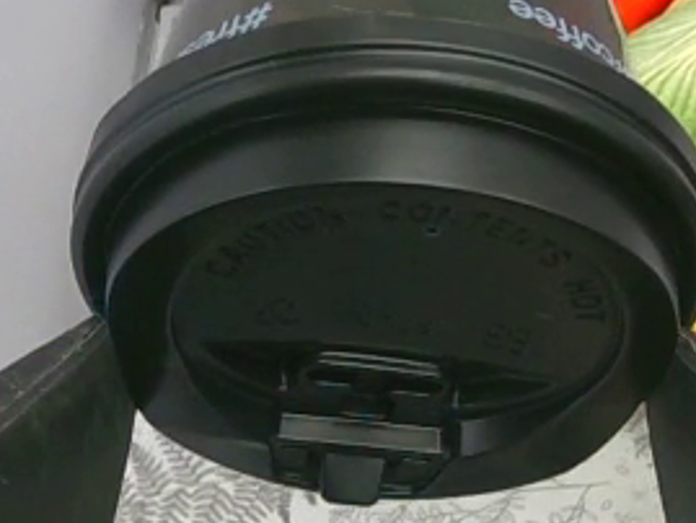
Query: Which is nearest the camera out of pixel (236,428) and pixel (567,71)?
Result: Pixel (567,71).
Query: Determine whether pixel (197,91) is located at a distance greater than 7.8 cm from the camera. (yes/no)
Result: Yes.
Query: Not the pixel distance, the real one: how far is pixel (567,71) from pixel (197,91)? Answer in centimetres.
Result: About 4.3 cm.
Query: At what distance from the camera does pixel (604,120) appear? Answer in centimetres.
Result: About 11.5 cm.
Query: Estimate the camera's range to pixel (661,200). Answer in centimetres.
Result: About 12.2 cm.
